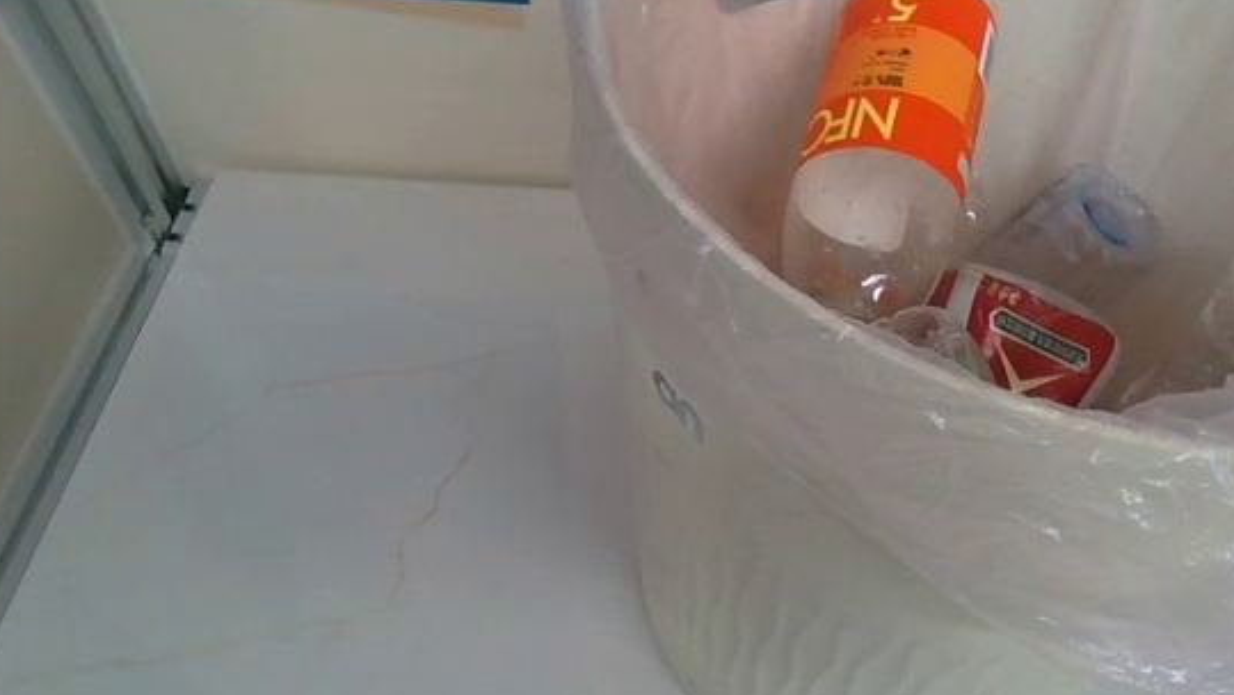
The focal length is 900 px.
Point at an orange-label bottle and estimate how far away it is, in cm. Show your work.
Pixel: (908, 69)
Edges: (830, 56), (985, 94)
Size in pixels = sqrt((985 - 830)^2 + (94 - 56)^2) = 160 px
Real size: about 5.4 cm
Distance from the camera = focal length * real size / size in pixels = 900 * 5.4 / 160 = 30.4 cm
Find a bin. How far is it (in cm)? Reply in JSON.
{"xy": [903, 556], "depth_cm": 18.1}
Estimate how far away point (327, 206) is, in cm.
59.8
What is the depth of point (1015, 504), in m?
0.161
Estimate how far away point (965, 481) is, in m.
0.162
